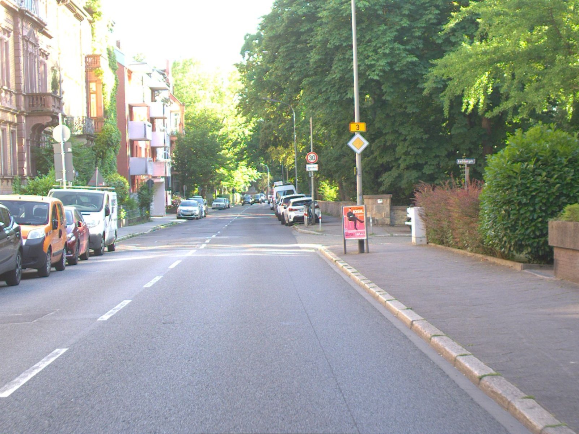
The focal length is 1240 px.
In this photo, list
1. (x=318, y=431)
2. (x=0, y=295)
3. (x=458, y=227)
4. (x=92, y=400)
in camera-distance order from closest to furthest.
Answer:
1. (x=318, y=431)
2. (x=92, y=400)
3. (x=0, y=295)
4. (x=458, y=227)

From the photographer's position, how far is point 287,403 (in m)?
9.23

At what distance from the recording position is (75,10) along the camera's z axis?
66.3 meters

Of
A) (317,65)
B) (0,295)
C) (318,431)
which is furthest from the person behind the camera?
(317,65)

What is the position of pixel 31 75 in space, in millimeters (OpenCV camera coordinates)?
(-11016, -6034, 52791)

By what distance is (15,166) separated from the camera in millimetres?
50279

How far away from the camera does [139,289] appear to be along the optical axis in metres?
20.5

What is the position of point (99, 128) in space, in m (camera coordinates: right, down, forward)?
(-10.21, -4.70, 66.48)

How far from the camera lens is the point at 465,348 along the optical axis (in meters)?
12.2

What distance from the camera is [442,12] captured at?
176 feet

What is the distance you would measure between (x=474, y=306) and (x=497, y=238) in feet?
27.2

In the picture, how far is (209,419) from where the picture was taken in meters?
8.55

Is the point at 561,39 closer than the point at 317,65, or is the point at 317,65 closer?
the point at 561,39

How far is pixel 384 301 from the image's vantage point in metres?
18.9

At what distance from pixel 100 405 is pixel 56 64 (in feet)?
174

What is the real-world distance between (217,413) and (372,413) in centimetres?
113

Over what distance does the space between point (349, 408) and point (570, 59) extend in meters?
32.7

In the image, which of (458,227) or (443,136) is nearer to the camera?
(458,227)

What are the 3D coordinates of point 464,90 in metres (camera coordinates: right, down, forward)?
(6.62, -4.76, 47.14)

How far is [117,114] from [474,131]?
27444 mm

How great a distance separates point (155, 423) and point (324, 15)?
168 feet

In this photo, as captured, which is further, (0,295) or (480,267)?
(480,267)

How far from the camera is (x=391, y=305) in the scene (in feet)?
58.9
